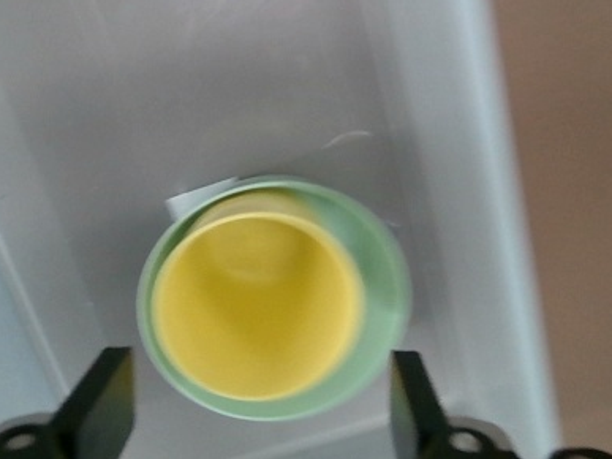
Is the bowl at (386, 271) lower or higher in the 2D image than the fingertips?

Higher

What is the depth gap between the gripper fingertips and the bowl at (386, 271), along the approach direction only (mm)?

Around 117 mm

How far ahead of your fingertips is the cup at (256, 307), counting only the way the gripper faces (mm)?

Around 123 mm

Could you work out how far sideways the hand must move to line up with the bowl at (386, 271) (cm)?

5.0 cm to the right

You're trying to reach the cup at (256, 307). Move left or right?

Left

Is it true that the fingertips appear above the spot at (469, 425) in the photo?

Yes

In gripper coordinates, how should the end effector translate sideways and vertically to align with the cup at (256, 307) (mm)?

11 mm to the left, 27 mm down

